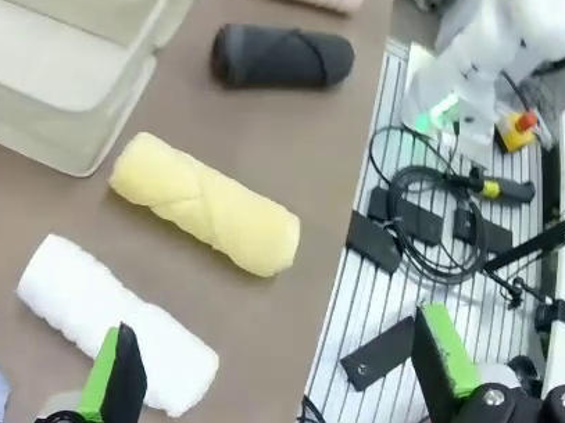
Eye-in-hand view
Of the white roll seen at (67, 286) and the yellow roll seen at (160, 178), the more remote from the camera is the yellow roll.
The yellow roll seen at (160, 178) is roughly 7.4 centimeters across.
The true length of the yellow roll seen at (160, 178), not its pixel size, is 22.0 centimeters.
